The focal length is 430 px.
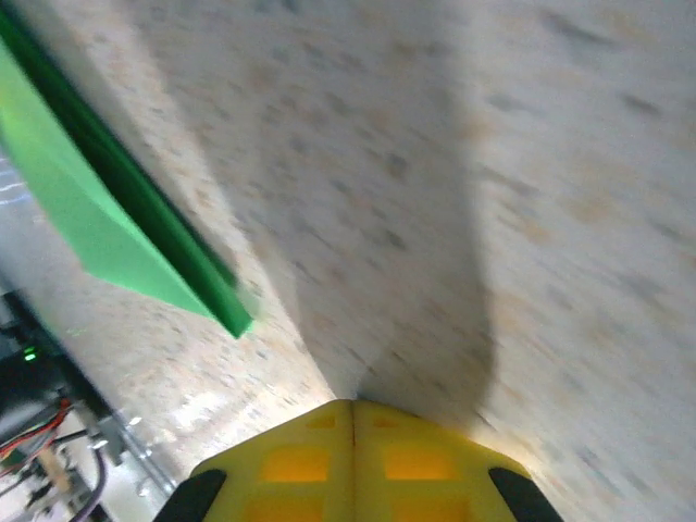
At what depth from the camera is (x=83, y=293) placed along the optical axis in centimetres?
22.0

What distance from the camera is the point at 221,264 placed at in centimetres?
10.7

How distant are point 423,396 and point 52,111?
140 millimetres

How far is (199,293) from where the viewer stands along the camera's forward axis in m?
0.113

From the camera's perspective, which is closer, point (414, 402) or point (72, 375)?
point (414, 402)

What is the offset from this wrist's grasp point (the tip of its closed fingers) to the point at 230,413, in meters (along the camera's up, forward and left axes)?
(-0.017, 0.055, 0.043)

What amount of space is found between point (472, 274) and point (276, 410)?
8.2 centimetres

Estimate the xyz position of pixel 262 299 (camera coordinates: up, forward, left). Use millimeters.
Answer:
(-8, 101, 21)

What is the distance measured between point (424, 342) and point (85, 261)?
170 mm

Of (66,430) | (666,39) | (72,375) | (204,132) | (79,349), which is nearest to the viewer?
(666,39)

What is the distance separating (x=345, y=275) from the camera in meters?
0.079

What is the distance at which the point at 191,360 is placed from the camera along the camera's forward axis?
151mm

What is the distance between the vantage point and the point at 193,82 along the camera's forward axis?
0.085 meters

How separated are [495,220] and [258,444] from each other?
0.172 feet

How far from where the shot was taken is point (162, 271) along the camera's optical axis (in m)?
0.128

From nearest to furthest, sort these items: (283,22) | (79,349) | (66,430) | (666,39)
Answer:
(666,39)
(283,22)
(79,349)
(66,430)

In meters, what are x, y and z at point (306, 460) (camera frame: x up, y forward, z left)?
(-0.033, 0.071, 0.007)

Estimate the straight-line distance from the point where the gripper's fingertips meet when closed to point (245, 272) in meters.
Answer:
0.043

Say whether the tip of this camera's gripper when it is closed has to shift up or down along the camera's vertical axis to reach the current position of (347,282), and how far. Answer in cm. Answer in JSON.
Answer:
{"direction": "up", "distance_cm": 3.2}

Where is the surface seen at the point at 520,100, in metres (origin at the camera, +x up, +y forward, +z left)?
(0.018, 0.047, -0.019)

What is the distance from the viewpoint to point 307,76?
6.6 centimetres

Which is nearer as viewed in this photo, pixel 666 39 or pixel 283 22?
pixel 666 39

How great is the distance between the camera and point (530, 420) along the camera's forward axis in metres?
0.064

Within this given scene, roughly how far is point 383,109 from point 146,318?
0.468ft

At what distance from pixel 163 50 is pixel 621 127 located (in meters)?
0.085

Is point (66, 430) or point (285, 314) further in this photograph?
point (66, 430)

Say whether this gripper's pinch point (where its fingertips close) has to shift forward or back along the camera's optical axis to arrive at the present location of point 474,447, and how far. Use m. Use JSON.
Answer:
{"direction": "back", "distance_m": 0.024}
